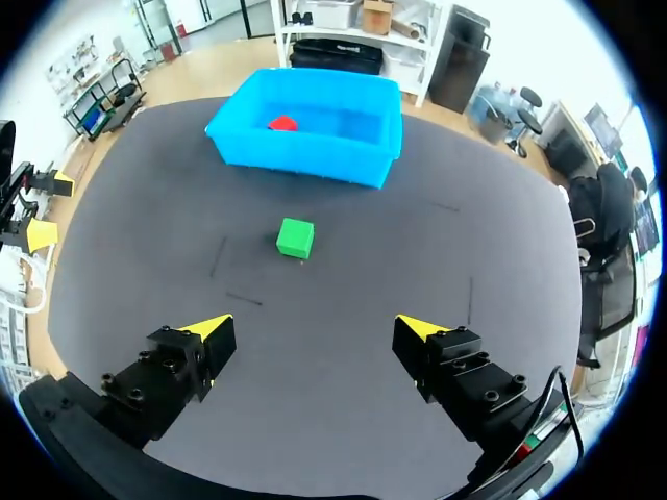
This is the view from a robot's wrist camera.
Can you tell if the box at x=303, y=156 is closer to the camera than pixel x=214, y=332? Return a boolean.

False

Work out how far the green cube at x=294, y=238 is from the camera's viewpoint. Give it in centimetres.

Around 21.3 centimetres

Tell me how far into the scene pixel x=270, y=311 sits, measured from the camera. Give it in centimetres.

Around 21.6 centimetres

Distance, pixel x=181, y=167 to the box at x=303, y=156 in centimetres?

Around 20.7 centimetres

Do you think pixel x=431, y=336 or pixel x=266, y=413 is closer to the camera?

Pixel x=431, y=336

